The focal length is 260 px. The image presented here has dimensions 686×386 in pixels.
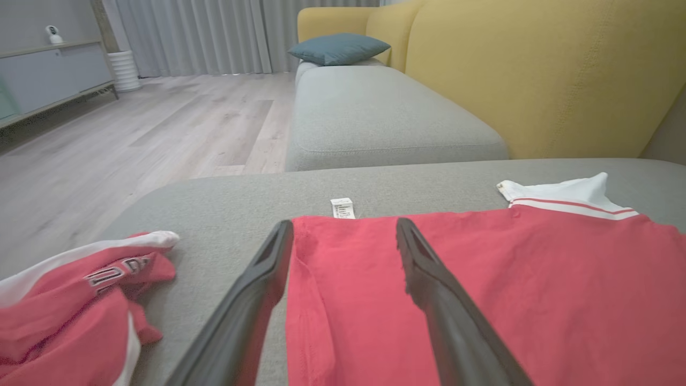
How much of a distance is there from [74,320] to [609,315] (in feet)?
1.321

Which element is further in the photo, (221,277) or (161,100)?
(161,100)

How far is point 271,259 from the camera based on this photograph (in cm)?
8.3

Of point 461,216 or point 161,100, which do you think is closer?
point 461,216

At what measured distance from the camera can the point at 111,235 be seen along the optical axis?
32.7 cm

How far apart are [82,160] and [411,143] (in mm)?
1698

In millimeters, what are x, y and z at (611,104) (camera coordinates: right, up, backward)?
(573, 214, -528)

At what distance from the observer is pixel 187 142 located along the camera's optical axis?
149.1 cm

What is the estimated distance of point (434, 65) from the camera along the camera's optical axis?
1117 mm

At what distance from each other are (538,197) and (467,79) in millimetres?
719

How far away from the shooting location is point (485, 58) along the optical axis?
2.564 ft

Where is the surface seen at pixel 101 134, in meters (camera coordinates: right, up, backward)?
(-1.549, 0.454, -1.618)

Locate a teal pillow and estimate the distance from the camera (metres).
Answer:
(335,49), 1.508 metres

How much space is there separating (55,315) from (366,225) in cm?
25.9

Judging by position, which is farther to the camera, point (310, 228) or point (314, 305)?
point (310, 228)

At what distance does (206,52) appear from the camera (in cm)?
318.4

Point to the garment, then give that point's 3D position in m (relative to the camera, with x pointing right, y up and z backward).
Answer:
[509, 278], at (0.154, -0.068, -0.239)

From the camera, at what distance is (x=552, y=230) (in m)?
0.284

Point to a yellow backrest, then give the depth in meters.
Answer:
(536,81), 0.602 meters

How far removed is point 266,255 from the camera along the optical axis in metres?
0.086
